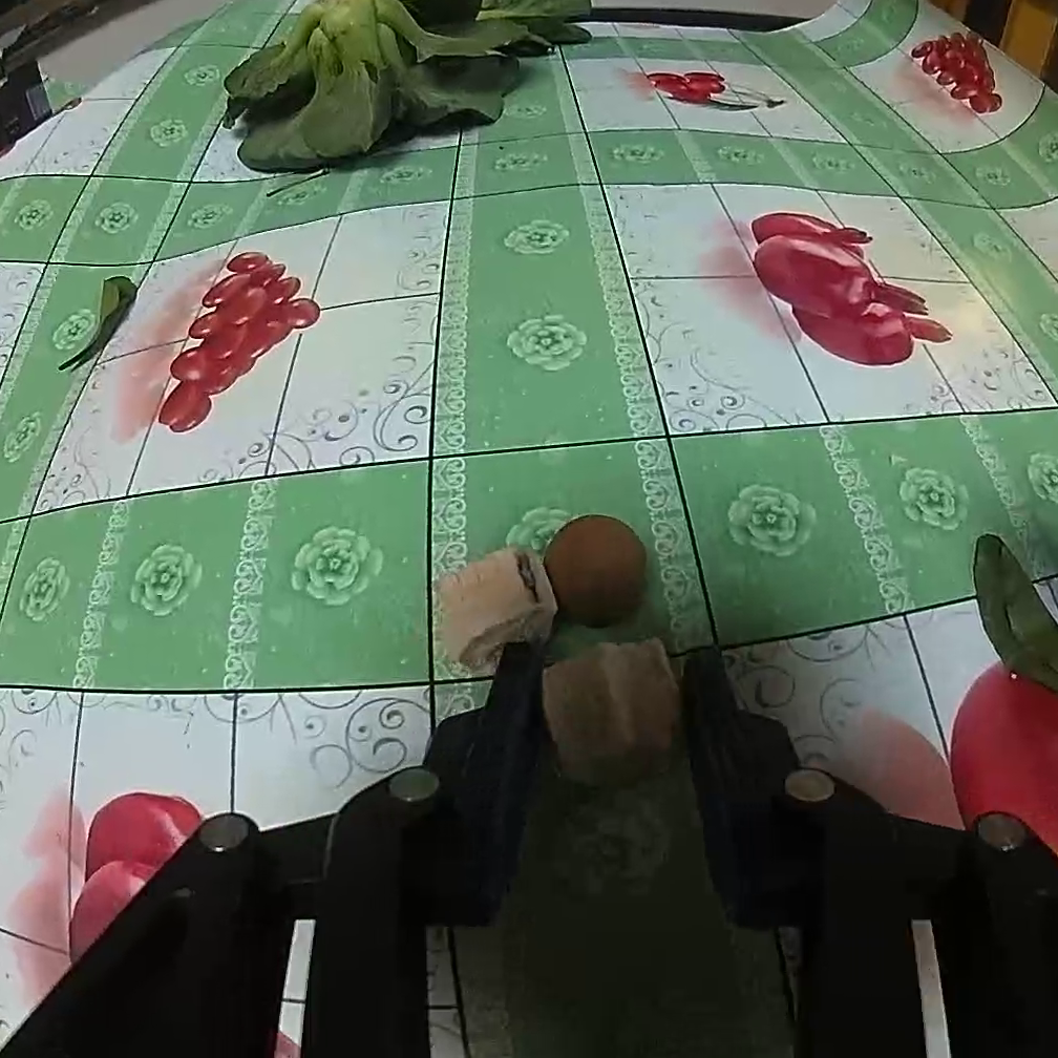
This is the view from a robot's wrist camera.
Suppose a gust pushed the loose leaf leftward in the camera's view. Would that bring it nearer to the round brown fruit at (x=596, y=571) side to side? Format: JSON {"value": "no"}
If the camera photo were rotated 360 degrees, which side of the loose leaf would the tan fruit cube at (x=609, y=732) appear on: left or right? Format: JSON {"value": "right"}
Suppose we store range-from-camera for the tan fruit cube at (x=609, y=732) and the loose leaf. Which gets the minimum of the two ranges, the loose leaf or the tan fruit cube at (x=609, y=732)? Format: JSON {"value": "the tan fruit cube"}
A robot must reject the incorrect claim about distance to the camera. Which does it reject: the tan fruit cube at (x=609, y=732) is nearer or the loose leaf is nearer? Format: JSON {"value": "the loose leaf is nearer"}
